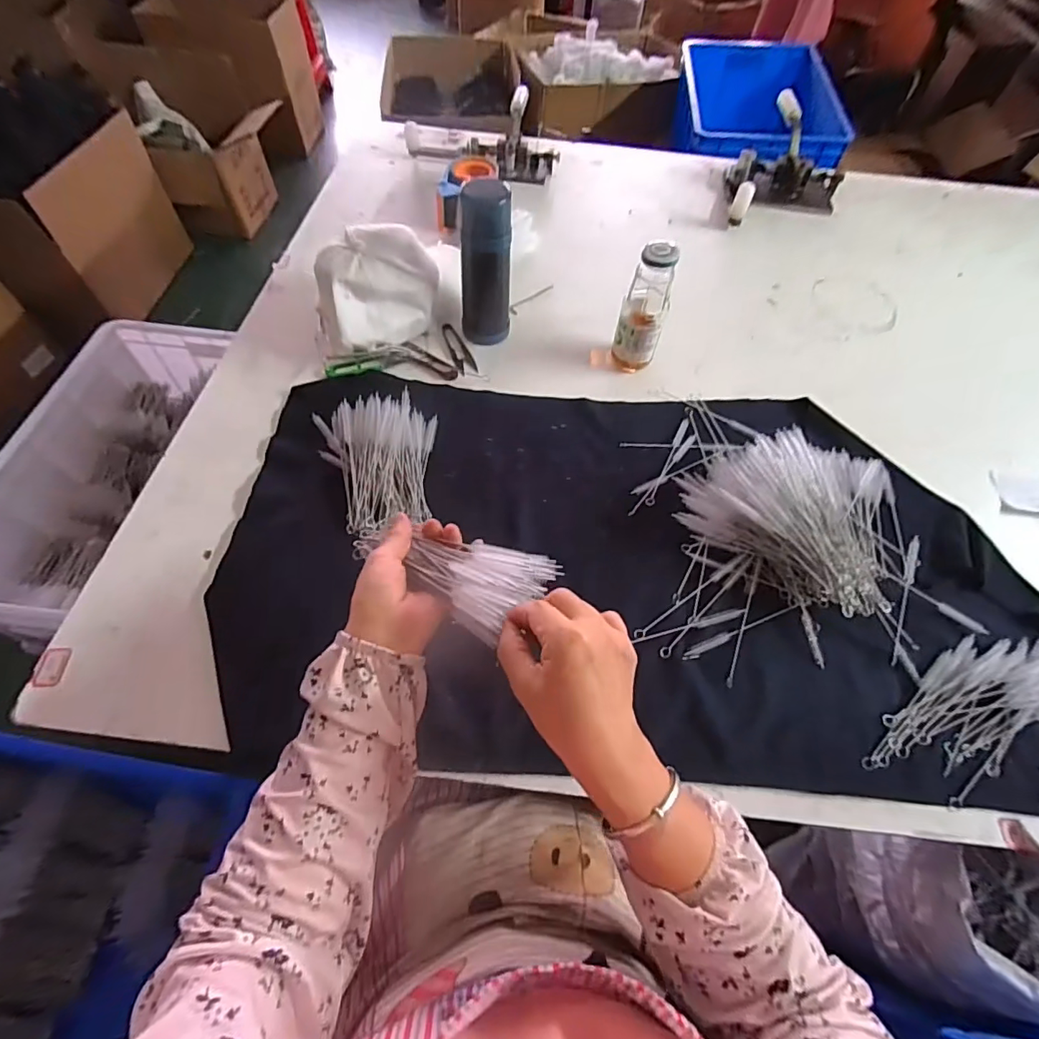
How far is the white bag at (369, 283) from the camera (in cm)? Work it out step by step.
Edges: (373, 224), (373, 350)
True size ≈ 17.0 cm
Apparent size = 350 − 224 = 126 px
Focal length ≈ 520 px
Distance from the camera = focal length × true size ÷ apparent size = 520 × 17.0 ÷ 126 = 70.2 cm
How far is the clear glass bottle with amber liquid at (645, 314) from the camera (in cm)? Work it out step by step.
Edges: (663, 240), (625, 371)
True size ≈ 18.3 cm
Apparent size = √((663 − 625)² + (371 − 240)²) = 136 px
Distance from the camera = focal length × true size ÷ apparent size = 520 × 18.3 ÷ 136 = 70.0 cm
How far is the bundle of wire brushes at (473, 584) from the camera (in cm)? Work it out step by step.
Edges: (414, 535), (509, 612)
True size ≈ 9.6 cm
Apparent size = √((509 − 414)² + (612 − 535)²) = 122 px
Distance from the camera = focal length × true size ÷ apparent size = 520 × 9.6 ÷ 122 = 40.9 cm
